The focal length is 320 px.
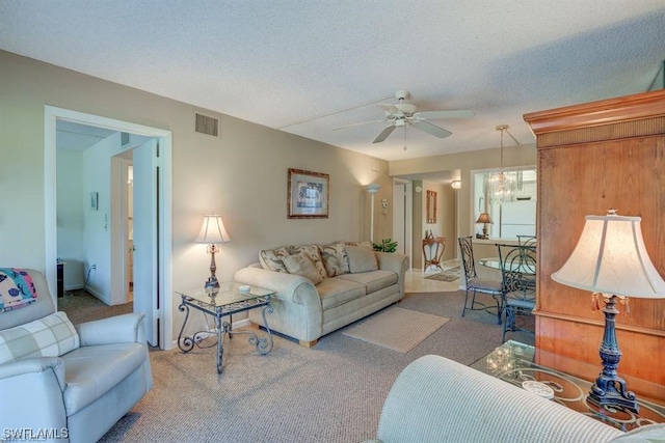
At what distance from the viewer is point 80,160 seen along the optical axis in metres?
5.28

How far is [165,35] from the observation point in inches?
78.8

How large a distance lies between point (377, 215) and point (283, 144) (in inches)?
101

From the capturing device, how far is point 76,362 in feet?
5.96

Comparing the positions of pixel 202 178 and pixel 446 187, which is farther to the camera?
pixel 446 187

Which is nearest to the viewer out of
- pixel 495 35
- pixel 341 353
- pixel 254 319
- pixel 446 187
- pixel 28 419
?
pixel 28 419

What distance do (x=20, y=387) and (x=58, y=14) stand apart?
1981mm

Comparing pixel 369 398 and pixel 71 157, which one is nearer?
pixel 369 398

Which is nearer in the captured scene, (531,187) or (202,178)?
(202,178)

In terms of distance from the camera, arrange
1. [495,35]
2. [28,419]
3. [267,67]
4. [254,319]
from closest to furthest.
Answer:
1. [28,419]
2. [495,35]
3. [267,67]
4. [254,319]

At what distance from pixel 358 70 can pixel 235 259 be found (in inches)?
95.0

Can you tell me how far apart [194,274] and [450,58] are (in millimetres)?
3022

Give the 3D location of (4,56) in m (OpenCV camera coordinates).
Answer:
(-2.28, -1.15, 2.20)

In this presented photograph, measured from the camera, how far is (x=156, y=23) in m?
1.88

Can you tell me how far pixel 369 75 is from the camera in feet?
8.29

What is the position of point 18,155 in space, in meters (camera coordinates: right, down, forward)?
(-2.24, -0.47, 2.26)

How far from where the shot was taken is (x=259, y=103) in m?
3.17

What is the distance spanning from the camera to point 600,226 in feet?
4.18

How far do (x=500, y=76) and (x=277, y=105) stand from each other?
6.64ft

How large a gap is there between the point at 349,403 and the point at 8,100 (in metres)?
3.19

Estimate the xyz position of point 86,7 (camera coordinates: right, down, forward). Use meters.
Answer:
(-1.35, -1.18, 1.74)

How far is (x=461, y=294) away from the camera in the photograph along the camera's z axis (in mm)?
5250

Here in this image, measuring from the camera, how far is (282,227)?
4207mm
